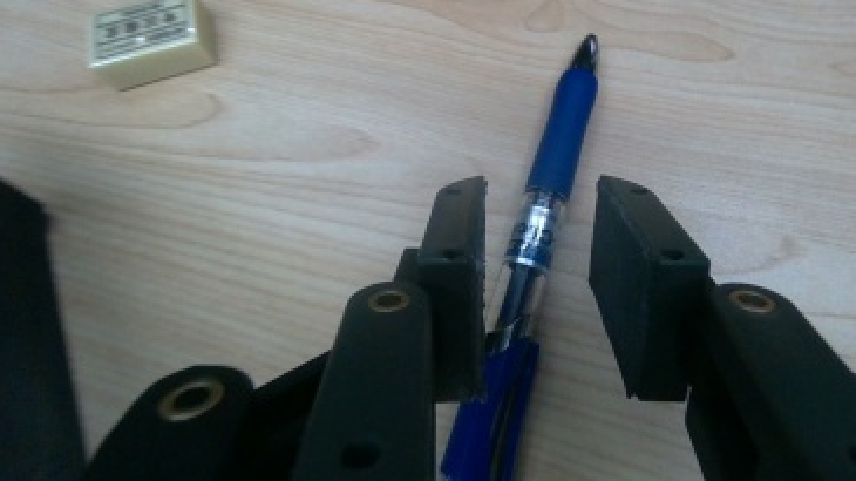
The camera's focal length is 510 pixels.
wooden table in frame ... YES.
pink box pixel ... Pink box not visible.
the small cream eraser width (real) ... 2.4 cm.
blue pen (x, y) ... 561,139
